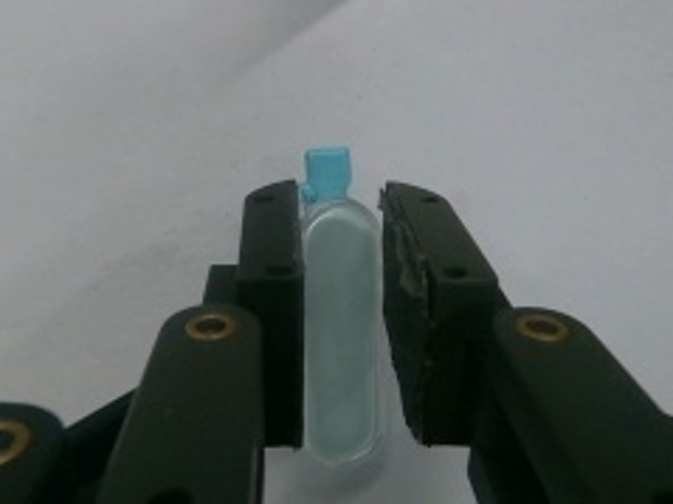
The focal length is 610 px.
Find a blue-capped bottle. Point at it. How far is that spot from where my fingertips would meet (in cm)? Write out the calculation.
Where the fingertips would meet: at (328, 224), depth ≈ 10.8 cm
Blue-capped bottle: at (339, 229), depth ≈ 10.0 cm
Forward = object depth - fingertip depth = 10.0 - 10.8 = -0.8 cm
Right of the fingertips ≈ 0.1 cm
Down from the fingertips ≈ 0.1 cm
Straight-line distance = √(forward² + right² + down²) = √((-0.8)² + 0.1² + 0.1²) = 0.8 cm
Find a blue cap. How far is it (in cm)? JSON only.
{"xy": [328, 159], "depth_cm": 10.4}
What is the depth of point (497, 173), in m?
0.14
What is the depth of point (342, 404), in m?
0.10
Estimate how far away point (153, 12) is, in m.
0.16
